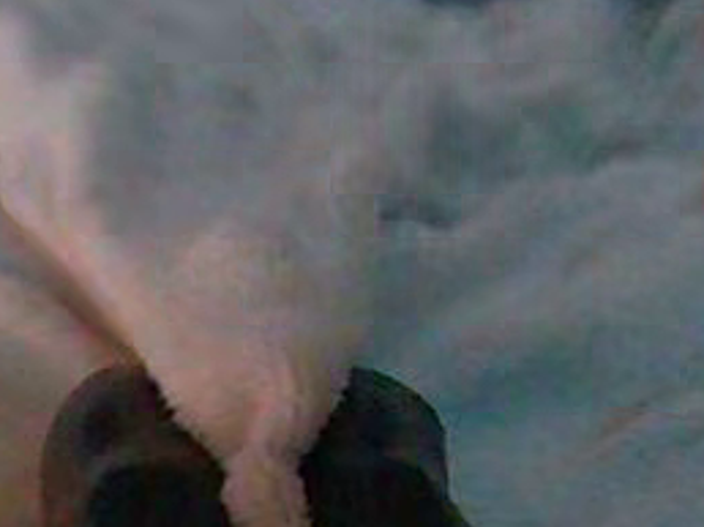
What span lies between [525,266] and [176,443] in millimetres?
68

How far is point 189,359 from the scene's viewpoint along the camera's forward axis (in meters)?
0.08

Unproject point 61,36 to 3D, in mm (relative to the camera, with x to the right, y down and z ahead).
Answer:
(-36, -28, 138)

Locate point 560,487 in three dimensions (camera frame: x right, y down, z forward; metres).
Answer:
(0.019, 0.021, 0.106)

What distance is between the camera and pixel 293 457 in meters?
0.07

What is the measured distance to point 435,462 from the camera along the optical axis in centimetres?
7.8

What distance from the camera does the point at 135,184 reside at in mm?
103

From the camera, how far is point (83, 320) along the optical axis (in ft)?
0.33

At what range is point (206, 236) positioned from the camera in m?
0.09

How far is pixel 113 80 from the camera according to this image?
0.12 metres

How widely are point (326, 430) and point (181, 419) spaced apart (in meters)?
0.01

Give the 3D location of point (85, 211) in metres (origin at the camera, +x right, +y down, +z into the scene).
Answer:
(-0.024, -0.005, 0.099)

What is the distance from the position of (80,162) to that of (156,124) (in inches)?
0.54

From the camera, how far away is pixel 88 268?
95mm

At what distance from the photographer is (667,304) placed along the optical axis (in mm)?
123
